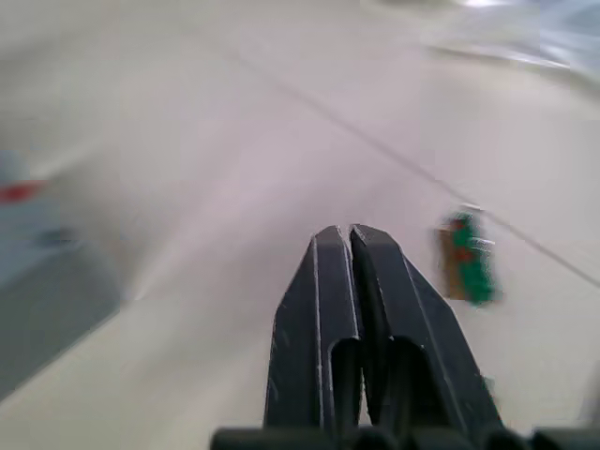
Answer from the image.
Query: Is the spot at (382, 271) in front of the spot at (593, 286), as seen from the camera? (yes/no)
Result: Yes.
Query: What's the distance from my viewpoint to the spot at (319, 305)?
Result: Approximately 6.6 centimetres.
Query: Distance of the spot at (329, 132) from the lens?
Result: Approximately 22.6 centimetres.
